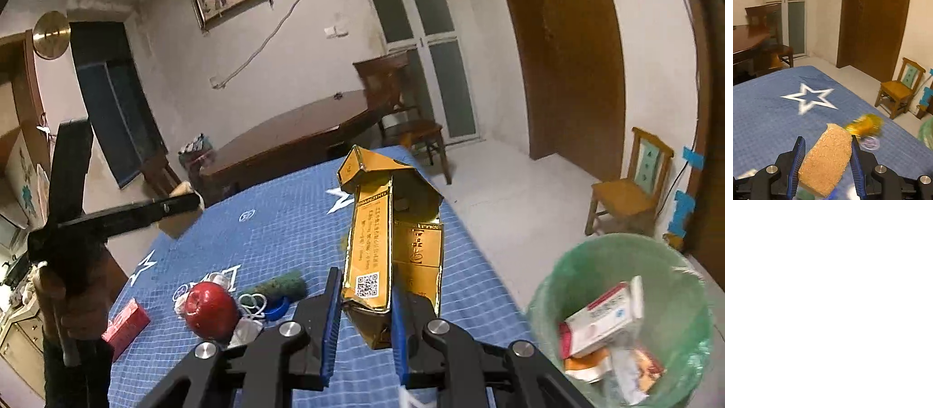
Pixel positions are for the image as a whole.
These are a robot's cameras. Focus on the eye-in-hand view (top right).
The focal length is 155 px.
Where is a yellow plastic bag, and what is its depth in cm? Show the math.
Position in the image: (865, 124)
Opposite edges: (862, 115), (865, 136)
Apparent span = sqrt((865 - 862)^2 + (136 - 115)^2) = 21 px
Physical span: about 5.0 cm
Distance from the camera = focal length * physical span / apparent span = 155 * 5.0 / 21 = 36.9 cm
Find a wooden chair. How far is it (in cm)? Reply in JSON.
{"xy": [901, 88], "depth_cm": 135.1}
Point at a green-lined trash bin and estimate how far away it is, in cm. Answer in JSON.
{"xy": [930, 138], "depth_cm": 35.8}
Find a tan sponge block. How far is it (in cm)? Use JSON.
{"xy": [826, 162], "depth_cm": 9.2}
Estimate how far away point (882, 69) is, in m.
1.828
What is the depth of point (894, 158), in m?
0.308
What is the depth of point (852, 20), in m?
1.829
